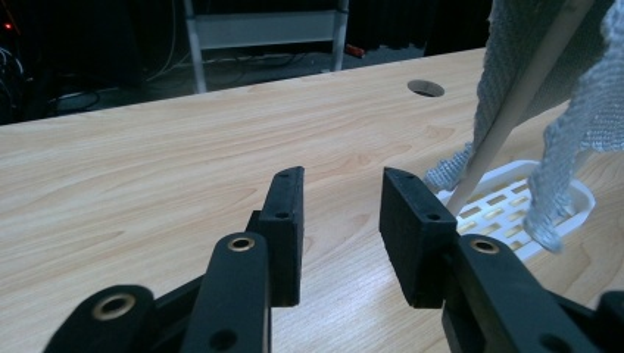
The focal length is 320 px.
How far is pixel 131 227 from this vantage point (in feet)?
0.731

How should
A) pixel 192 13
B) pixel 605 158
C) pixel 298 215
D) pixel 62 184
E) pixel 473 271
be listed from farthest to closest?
pixel 192 13 → pixel 605 158 → pixel 62 184 → pixel 298 215 → pixel 473 271

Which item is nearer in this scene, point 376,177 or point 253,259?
point 253,259

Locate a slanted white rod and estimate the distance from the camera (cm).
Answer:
(515,103), 12.7 cm

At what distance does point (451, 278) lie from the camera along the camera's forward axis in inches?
2.80

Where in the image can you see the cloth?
[582,111]

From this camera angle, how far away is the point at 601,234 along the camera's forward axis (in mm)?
251

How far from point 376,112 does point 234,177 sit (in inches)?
7.28

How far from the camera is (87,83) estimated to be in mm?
1574

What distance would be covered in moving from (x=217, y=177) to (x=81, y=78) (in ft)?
5.651

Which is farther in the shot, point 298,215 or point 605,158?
point 605,158

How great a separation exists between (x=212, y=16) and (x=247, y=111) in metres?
1.255

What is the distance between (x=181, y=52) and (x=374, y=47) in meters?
1.295

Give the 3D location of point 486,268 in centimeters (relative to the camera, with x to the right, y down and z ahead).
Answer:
(3.3, 1.7, 6.1)

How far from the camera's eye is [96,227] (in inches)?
8.68

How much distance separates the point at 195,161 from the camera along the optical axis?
281 millimetres

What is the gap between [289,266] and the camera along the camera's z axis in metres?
0.077

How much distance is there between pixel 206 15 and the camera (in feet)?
4.488

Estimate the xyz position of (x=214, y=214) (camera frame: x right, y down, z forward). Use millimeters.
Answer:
(-73, 28, 237)
